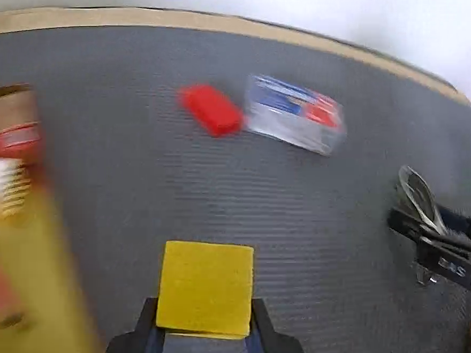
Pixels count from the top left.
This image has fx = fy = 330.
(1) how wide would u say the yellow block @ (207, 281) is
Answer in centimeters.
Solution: approx. 3.0 centimeters
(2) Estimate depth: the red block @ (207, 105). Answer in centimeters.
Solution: approx. 29.4 centimeters
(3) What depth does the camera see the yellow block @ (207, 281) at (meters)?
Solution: approx. 0.105 meters
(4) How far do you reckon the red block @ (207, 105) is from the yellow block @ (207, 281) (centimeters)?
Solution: approx. 22.6 centimeters
